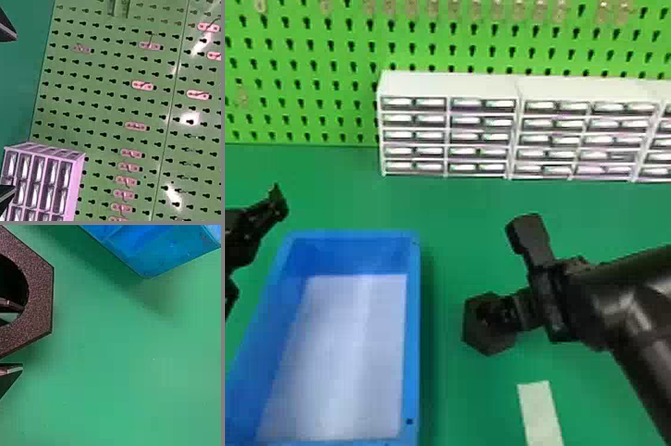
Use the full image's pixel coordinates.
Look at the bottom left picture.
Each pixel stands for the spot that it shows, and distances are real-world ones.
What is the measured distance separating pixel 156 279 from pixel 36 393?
0.659 ft

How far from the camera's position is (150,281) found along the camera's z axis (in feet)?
0.851

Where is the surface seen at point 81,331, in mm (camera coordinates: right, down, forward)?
(-30, -4, 203)

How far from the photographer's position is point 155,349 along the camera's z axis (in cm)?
25.5

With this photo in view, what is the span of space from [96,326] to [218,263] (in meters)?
0.257

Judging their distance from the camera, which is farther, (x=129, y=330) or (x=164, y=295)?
(x=164, y=295)

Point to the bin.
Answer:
(166, 252)

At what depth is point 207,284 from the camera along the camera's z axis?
319 mm

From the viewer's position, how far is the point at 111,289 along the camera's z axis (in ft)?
0.746

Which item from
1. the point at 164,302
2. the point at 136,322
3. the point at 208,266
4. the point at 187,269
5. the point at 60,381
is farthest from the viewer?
the point at 208,266

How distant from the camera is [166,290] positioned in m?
0.272

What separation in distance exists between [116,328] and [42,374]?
0.093 m

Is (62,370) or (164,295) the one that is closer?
(62,370)

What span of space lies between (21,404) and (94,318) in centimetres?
10.8

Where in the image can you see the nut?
(39, 294)

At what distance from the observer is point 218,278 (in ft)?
1.097

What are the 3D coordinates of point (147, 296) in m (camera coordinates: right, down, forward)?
(0.047, -0.050, 0.254)

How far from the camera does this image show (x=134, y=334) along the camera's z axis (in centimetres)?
23.8

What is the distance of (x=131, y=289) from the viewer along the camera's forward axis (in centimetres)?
24.2
